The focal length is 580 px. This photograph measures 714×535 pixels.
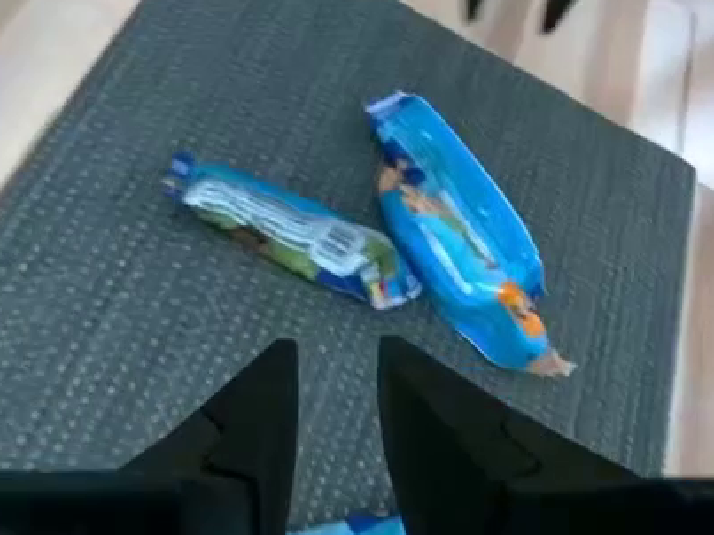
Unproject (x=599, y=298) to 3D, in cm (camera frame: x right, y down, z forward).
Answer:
(13.7, 1.8, 34.5)

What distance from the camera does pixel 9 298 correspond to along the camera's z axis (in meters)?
0.23

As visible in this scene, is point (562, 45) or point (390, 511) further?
point (562, 45)

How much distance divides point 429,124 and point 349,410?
15.5 centimetres

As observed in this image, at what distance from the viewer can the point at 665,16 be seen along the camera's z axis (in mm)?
465

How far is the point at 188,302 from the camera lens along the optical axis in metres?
0.25

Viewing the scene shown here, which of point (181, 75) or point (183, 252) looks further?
point (181, 75)

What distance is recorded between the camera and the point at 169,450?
6.3 cm

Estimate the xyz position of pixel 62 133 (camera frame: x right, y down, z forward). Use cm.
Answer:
(-14.0, -6.4, 25.7)

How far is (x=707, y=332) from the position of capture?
36.8cm

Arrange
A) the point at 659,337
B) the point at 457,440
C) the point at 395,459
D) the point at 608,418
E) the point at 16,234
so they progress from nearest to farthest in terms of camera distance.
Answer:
the point at 457,440
the point at 395,459
the point at 16,234
the point at 608,418
the point at 659,337

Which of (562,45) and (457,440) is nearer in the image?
(457,440)

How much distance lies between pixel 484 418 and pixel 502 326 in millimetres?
221

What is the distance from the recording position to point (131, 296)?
0.24 meters

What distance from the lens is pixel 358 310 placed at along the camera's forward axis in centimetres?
28.5

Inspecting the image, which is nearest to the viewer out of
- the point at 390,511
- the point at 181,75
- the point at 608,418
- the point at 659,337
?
the point at 390,511

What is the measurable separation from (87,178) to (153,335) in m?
0.08

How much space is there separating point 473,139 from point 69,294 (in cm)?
24.1

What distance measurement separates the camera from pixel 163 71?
28.8cm

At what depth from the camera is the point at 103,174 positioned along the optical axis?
25.8 cm

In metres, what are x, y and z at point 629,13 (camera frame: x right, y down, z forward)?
(0.201, -0.190, 0.451)

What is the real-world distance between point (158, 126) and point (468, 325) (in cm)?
18.5
